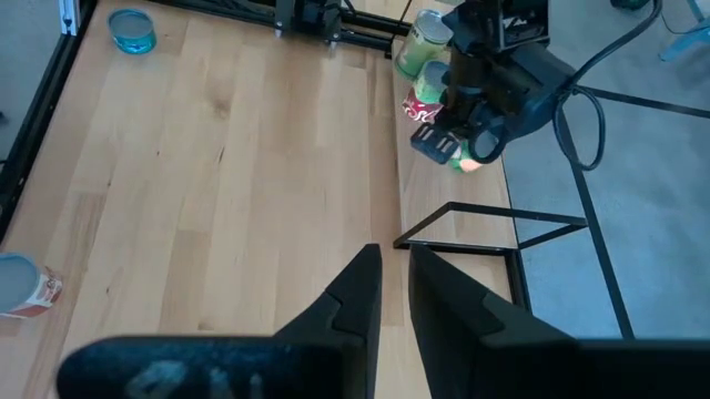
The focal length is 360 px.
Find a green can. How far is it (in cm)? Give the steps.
Position in the image: (429, 34)
Opposite edges: (408, 35), (436, 55)
Apparent size = √((436 − 408)² + (55 − 35)²) = 34 px
Real size ≈ 5.8 cm
Distance from the camera = focal length × real size / apparent size = 360 × 5.8 / 34 = 61.4 cm
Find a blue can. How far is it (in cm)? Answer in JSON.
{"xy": [129, 21], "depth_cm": 56.5}
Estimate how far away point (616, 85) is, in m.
2.502
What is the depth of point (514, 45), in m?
0.354
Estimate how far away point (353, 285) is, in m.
0.074
